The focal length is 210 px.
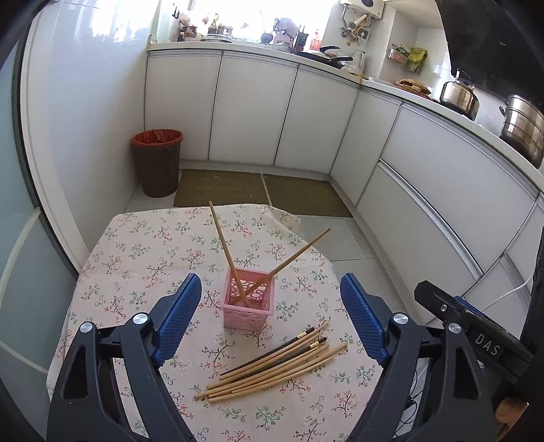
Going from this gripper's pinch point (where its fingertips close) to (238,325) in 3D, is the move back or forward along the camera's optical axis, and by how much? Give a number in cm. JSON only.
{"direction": "forward", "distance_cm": 20.5}

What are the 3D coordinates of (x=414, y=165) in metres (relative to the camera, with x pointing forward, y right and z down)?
(0.707, 0.594, -0.237)

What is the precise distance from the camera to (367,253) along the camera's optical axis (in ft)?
3.261

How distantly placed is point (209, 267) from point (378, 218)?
33.03 inches

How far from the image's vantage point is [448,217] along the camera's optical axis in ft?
1.820

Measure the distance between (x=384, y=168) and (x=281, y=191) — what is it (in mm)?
605

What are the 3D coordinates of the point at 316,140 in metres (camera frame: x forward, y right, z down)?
(1.217, 0.274, -0.512)

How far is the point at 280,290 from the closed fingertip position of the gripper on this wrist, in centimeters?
32.5

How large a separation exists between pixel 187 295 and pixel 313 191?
129.2 cm

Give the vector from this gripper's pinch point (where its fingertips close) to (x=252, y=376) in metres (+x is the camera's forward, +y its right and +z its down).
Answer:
(0.149, -0.032, 0.222)

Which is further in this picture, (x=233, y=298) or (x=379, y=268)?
(x=379, y=268)

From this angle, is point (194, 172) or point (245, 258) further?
point (194, 172)

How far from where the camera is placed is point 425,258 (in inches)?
25.50

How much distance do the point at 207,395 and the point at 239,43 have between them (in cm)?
184.1

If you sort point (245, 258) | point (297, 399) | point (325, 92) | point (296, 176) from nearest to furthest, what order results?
point (297, 399), point (245, 258), point (325, 92), point (296, 176)

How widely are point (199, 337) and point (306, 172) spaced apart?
1259mm

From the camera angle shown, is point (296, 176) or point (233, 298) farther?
point (296, 176)

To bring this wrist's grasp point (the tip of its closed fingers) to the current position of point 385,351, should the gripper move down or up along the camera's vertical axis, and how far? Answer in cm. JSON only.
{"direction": "down", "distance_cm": 2.0}

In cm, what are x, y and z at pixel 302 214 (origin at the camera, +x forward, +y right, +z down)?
(112.2, 16.2, -4.4)

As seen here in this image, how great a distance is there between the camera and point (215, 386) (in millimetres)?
253

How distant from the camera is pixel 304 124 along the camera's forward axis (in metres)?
1.134

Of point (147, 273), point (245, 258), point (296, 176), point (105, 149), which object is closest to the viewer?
point (147, 273)

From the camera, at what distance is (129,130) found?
76.2 cm

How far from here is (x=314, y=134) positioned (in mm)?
1190

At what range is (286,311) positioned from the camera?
0.398m

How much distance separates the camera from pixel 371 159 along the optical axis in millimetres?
981

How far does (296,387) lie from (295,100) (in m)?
1.219
